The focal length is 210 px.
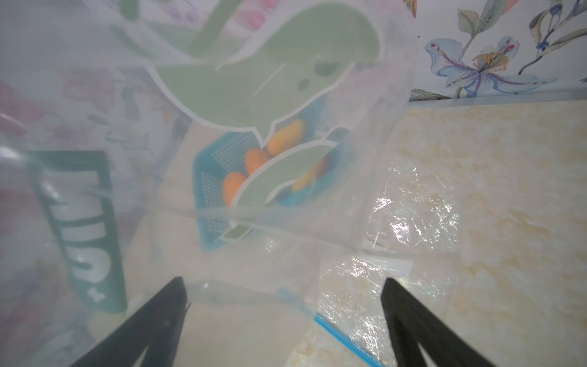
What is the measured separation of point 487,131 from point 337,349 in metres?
0.472

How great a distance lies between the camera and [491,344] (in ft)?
0.934

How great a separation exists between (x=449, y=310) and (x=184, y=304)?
1.301 ft

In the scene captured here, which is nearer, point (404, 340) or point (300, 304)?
point (404, 340)

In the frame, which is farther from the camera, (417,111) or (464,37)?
(417,111)

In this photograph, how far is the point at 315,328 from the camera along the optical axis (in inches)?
14.64

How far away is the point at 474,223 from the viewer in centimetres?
34.7

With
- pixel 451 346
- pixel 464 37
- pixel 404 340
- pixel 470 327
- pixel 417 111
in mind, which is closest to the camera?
pixel 451 346

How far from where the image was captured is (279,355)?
1.221 feet

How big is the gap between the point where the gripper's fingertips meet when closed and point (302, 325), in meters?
0.354

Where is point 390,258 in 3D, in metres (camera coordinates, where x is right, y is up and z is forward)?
(0.188, -0.139, 0.370)

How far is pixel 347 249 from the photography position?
1.325 ft

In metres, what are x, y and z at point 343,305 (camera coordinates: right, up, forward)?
(0.102, -0.218, 0.370)

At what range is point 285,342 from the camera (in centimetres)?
37.7

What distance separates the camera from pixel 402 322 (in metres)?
0.083

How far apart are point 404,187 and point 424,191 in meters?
0.033

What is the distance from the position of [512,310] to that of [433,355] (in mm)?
371

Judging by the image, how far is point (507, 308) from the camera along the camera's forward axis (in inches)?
11.53

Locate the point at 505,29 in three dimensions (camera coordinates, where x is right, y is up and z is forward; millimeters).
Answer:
(366, 228, 342)

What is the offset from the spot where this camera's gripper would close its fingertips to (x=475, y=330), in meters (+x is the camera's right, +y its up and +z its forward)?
(0.272, -0.157, 0.201)

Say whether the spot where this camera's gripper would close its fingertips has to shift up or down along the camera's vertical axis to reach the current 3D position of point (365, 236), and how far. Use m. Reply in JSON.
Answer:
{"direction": "down", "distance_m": 0.060}

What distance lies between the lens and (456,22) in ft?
1.152

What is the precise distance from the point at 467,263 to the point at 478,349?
0.350ft

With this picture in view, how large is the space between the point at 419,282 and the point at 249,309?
12.04 inches

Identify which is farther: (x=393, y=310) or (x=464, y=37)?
(x=464, y=37)

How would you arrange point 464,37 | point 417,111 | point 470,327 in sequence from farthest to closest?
point 417,111, point 464,37, point 470,327

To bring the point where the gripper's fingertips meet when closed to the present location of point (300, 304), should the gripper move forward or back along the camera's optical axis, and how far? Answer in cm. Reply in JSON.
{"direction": "forward", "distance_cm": 30.0}
